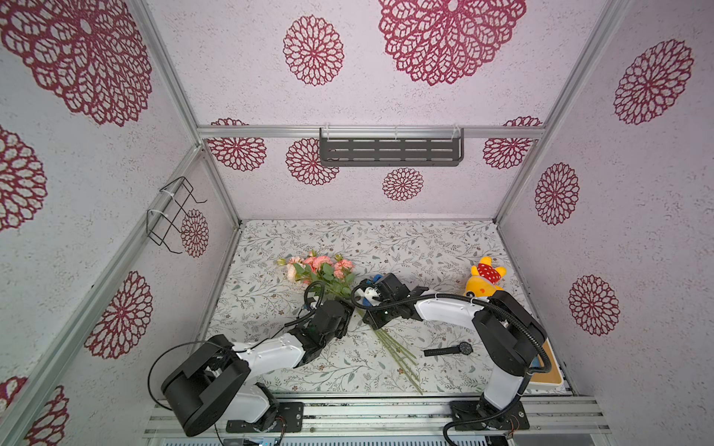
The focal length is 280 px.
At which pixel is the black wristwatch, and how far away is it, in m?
(466, 348), 0.871 m
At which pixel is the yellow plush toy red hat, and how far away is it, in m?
(485, 279), 0.964 m
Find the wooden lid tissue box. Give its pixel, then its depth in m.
(552, 380), 0.765 m
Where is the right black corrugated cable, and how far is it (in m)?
(480, 300), 0.543 m
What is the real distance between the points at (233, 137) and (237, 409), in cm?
85.0
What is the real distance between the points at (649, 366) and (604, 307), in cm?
16.4
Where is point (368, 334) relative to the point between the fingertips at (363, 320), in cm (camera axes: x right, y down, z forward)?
1.6, 4.6, 0.2
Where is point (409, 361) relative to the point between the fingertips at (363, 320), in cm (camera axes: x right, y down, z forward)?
13.8, 10.4, -7.4
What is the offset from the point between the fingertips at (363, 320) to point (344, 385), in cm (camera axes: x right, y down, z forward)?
-5.9, 16.4, -10.0
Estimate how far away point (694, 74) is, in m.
0.56
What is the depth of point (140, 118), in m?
0.72
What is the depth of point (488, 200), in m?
1.20
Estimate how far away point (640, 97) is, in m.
0.66
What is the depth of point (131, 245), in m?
0.67
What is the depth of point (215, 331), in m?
0.91
